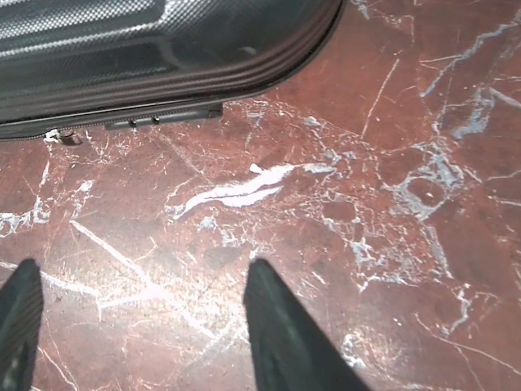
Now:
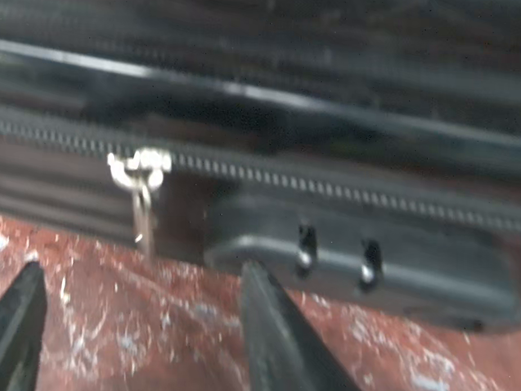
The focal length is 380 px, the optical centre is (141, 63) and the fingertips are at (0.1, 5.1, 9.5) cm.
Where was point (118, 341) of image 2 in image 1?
[117, 146]
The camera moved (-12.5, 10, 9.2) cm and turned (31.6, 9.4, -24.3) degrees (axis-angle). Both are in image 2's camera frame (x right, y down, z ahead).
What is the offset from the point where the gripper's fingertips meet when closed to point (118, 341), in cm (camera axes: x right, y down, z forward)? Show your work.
Same point in image 1: (117, 146)
Lens distortion: small
With the camera's turn undone = (117, 146) rotated by (-31.6, -9.4, 24.3) degrees = (-67, 386)
Parallax in x = -67 - 118 = -185 px
Pixels from centre = -67 - 141 = -208 px
Depth = (focal length * move right - pixels from centre * move ahead) / parallax = (380 * (-12.5) - (-208) * 9.2) / (-185) = (-4750 - (-1913.6)) / (-185) = -2836.4 / (-185) = 15.3 cm
Right of the camera: about -0.9 cm
Down from the camera: about 10.4 cm
Offset = (right, down, depth) - fingertips = (-0.9, 10.4, 15.3) - (0.1, 5.1, 9.5) = (-1.0, 5.3, 5.8) cm
Is that point where the fingertips would close? no
